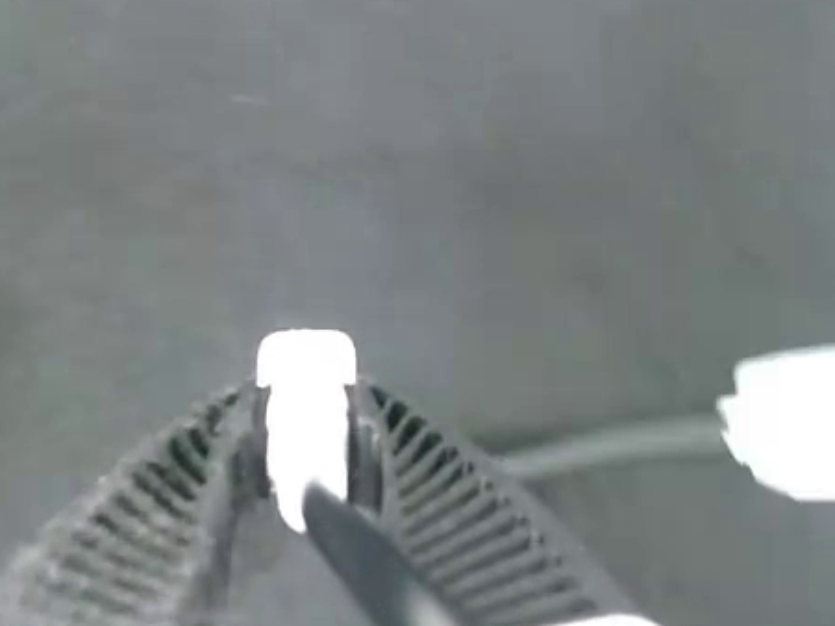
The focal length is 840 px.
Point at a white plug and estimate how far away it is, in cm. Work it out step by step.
Pixel: (304, 365)
Edges: (267, 431), (347, 431)
Span in pixels = 347 - 267 = 80 px
True span ~ 1.1 cm
Depth = focal length * true span / span in pixels = 840 * 1.1 / 80 = 11.6 cm
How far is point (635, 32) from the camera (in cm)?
22.0
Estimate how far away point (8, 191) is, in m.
0.205
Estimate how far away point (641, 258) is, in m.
0.222
